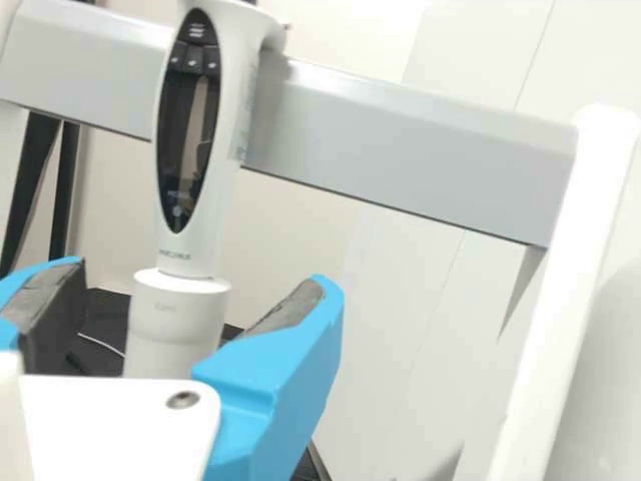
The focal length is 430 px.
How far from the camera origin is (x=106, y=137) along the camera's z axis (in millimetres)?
1017

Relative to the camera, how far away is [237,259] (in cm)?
108.1

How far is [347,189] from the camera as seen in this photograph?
0.186 meters

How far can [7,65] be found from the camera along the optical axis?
20.3 centimetres

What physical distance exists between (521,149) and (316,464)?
1.442ft

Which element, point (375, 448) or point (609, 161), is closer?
point (609, 161)

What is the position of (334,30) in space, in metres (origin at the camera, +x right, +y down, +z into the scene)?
(0.020, -0.459, 0.960)

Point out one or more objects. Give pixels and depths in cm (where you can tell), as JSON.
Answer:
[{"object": "pipette", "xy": [222, 189], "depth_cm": 16.8}, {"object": "white collar", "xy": [178, 320]}]

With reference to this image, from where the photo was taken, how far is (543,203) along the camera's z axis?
17.6 centimetres

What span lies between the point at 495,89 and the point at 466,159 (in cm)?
16.5

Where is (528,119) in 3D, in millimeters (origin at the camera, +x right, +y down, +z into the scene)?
(83, -49, 179)

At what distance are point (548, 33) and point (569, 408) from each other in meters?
0.225

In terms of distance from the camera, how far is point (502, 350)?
0.188m

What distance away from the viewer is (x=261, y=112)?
18.8cm

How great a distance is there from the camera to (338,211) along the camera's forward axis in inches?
40.12

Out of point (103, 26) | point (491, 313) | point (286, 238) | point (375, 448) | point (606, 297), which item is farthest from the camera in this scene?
point (286, 238)

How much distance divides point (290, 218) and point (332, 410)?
2.120ft

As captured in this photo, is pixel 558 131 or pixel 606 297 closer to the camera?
pixel 558 131
